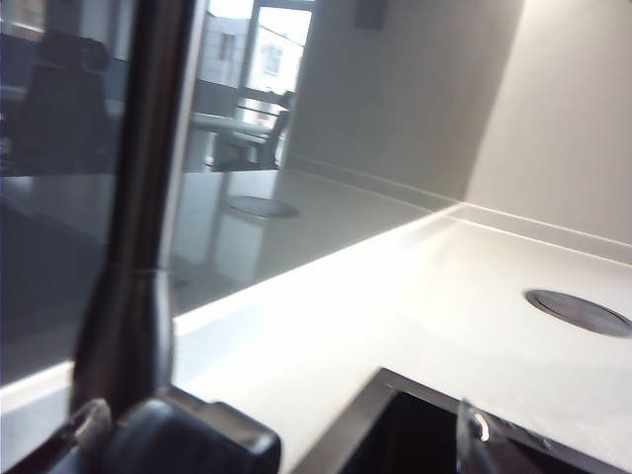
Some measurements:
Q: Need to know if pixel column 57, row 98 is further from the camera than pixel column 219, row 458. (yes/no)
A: Yes.
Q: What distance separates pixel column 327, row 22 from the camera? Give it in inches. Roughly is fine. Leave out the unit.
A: 16
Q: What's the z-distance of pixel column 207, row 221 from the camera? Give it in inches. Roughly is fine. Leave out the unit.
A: 14
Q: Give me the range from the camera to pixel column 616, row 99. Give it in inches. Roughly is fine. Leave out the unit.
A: 42
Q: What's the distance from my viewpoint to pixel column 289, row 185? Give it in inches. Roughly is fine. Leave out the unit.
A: 17
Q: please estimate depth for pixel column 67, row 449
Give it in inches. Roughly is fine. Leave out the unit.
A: 3
